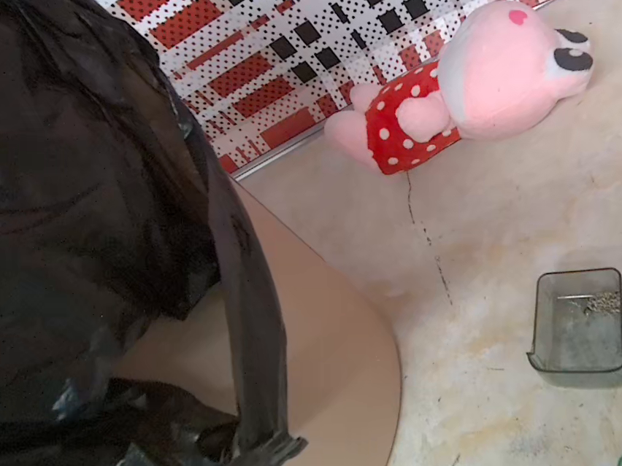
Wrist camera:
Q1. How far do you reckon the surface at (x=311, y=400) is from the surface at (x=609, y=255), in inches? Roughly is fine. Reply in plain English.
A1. ~8 inches

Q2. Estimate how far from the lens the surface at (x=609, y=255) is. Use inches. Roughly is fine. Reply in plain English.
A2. Estimated at 11 inches.

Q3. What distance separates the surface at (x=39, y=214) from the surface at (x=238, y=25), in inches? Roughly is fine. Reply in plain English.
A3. The distance is about 16 inches.

